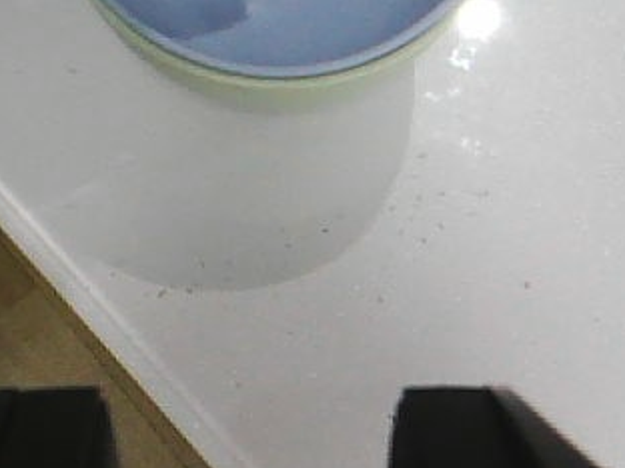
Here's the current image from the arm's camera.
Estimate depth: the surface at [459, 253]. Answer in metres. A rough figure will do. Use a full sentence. The depth of the surface at [459, 253] is 0.32 metres.
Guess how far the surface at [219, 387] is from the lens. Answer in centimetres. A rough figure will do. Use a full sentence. The distance between the lens and the surface at [219, 387] is 31 centimetres.
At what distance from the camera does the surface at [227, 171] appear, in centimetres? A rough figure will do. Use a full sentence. Measured from the camera, the surface at [227, 171] is 33 centimetres away.
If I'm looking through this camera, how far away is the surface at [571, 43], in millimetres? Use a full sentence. From where the picture was taken, the surface at [571, 43] is about 352 millimetres away.
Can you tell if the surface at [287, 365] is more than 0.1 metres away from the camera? yes
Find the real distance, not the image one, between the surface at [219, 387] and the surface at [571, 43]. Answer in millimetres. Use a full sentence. As the crow flies, the surface at [219, 387] to the surface at [571, 43] is 172 millimetres.
